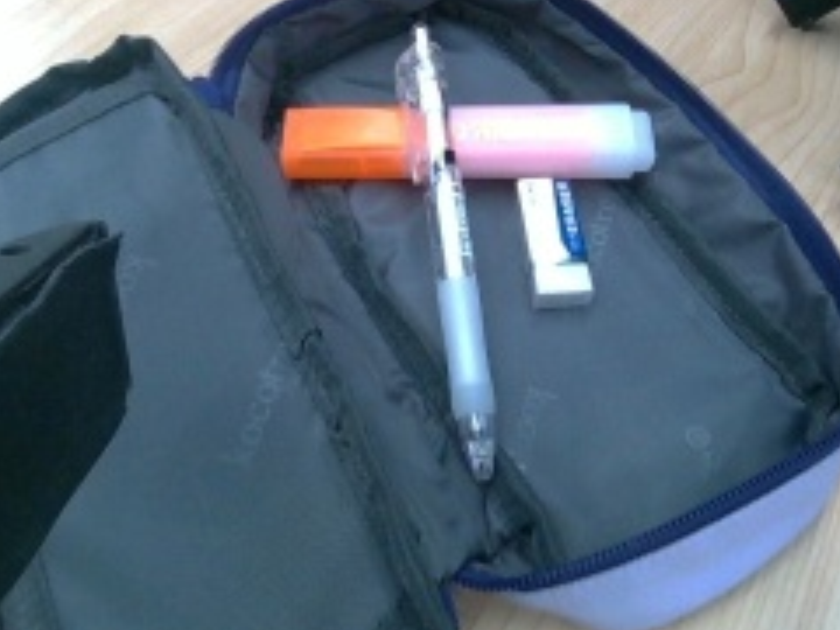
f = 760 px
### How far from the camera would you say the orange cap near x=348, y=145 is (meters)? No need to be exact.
0.24m

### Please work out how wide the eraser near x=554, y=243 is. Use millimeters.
17mm

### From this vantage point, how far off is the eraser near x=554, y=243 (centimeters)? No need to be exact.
23cm

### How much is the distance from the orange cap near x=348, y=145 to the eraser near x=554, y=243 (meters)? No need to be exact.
0.07m

